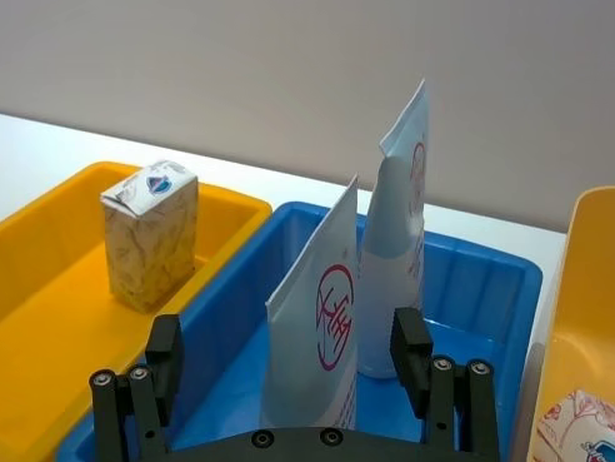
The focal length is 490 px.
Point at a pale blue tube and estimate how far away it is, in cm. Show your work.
Position in the image: (396, 222)
Opposite edges: (364, 229), (424, 231)
Size in pixels = sqrt((424 - 364)**2 + (231 - 229)**2) = 60 px
True size ~ 3.0 cm
Depth = focal length * true size / size in pixels = 490 * 3.0 / 60 = 24.5 cm
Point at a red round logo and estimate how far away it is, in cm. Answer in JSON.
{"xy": [321, 323], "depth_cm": 16.4}
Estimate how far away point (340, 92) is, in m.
0.444
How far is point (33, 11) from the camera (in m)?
0.549
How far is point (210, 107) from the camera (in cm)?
51.8
